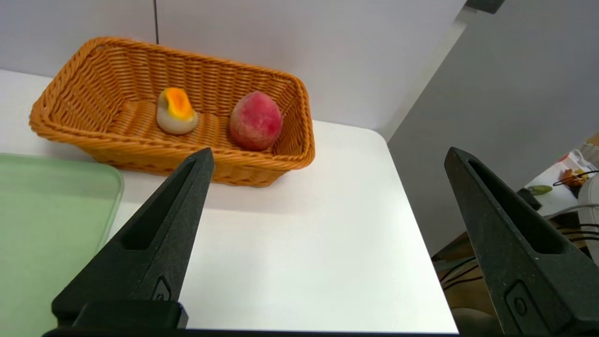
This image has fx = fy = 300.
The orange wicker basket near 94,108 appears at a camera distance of 15 inches.
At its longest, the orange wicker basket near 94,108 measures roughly 12 inches.
